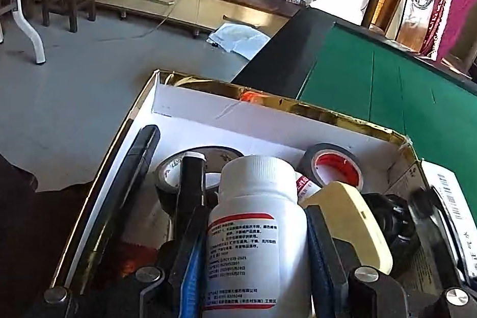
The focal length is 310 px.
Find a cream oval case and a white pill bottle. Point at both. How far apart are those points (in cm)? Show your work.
Cream oval case: at (347, 226), depth ≈ 14.6 cm
White pill bottle: at (257, 241), depth ≈ 8.9 cm
Difference across the image ≈ 4.7 cm
Depth difference = 14.6 − 8.9 = 5.7 cm
Total distance = √(difference across the image² + depth difference²) = √(4.7² + 5.7²) = 7.4 cm
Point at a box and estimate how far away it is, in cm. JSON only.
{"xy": [171, 98], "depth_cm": 22.0}
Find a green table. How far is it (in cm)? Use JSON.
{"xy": [431, 118], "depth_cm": 36.9}
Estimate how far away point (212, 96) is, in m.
0.222
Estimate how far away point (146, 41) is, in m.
1.700
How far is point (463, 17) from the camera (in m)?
0.884
